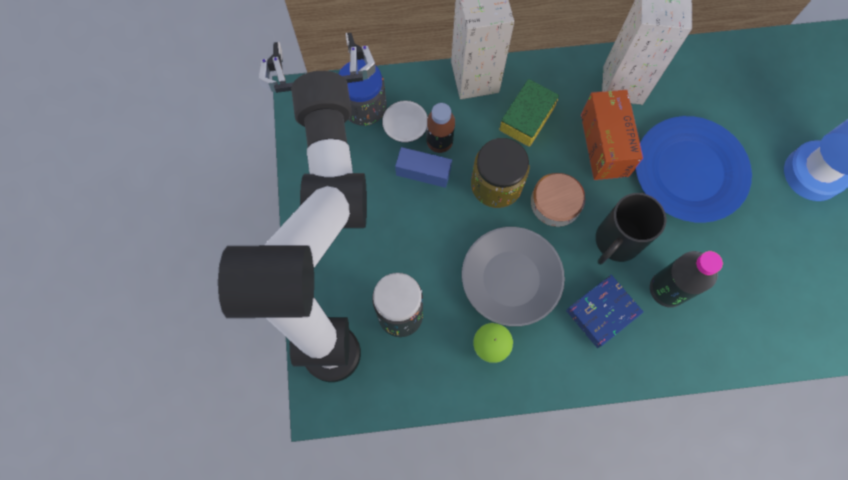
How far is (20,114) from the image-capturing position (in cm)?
207.3

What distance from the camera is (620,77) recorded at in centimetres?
108.0

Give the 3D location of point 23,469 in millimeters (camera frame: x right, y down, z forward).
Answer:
(-1080, 619, 1755)

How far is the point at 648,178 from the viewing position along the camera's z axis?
3.598 ft

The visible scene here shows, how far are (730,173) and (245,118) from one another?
1480 mm

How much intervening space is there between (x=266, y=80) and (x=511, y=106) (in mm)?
448

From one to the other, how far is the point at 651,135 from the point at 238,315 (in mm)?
813

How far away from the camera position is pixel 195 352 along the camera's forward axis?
1.85 meters

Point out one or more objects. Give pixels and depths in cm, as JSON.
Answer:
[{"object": "bottle", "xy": [440, 128], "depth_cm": 104.6}, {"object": "plate", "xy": [694, 169], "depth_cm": 111.0}]

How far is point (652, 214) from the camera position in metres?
1.01

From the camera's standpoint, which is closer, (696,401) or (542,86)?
(542,86)

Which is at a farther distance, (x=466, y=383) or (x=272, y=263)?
(x=466, y=383)

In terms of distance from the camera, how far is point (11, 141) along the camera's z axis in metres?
2.04

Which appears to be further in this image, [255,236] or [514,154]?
[255,236]

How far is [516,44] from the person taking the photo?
5.880 ft

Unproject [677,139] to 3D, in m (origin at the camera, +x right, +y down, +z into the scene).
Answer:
(0.438, -0.174, 1.125)

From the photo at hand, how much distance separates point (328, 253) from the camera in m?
1.07

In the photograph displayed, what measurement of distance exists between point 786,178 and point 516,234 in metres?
0.48
